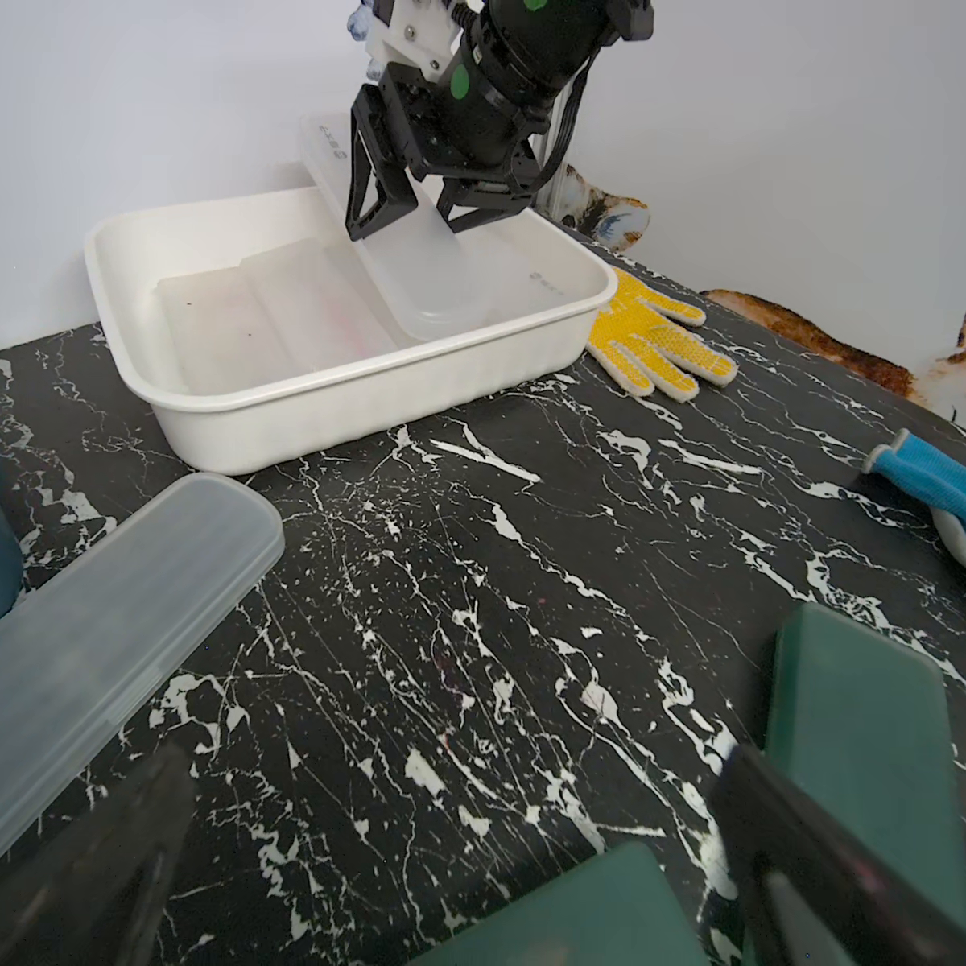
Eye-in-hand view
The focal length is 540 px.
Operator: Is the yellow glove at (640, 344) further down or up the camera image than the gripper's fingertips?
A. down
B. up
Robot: B
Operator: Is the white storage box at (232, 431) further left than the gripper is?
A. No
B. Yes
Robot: B
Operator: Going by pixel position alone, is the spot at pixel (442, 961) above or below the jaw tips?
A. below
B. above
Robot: A
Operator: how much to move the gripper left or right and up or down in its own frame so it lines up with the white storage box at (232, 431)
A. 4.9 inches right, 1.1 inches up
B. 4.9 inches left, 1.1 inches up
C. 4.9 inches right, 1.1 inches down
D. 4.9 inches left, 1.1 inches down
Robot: D
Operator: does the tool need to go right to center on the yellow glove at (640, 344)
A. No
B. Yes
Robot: B
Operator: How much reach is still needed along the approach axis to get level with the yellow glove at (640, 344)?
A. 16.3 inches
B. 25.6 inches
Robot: A
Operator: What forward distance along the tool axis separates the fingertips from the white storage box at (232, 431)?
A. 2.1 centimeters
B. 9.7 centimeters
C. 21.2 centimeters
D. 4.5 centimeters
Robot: C
